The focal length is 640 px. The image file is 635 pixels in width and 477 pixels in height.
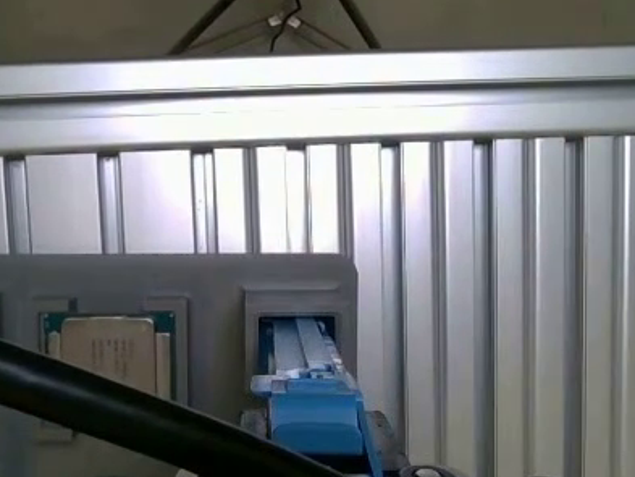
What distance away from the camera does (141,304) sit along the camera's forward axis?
0.252m

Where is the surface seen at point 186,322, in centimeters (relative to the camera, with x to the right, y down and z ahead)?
(-5.3, 3.4, 25.3)

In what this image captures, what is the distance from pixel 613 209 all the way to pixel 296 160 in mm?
140

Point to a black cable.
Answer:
(73, 406)

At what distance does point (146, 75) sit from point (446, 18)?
974 mm

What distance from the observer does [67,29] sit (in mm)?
1048

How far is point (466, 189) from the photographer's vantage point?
0.921 feet

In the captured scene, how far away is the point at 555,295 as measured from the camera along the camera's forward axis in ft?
0.940

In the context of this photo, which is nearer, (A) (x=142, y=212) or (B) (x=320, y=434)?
(B) (x=320, y=434)

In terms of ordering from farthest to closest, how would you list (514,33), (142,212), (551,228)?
(514,33)
(551,228)
(142,212)

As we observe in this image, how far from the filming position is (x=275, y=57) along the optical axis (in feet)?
0.887

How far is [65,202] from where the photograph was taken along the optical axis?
0.260 m

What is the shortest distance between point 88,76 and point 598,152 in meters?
0.221

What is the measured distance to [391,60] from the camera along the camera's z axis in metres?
0.275

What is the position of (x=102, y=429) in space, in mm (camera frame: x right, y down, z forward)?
(-26, 23, 75)

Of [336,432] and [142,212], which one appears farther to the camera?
[142,212]

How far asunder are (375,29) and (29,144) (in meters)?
0.949

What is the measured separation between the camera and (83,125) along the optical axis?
261 millimetres
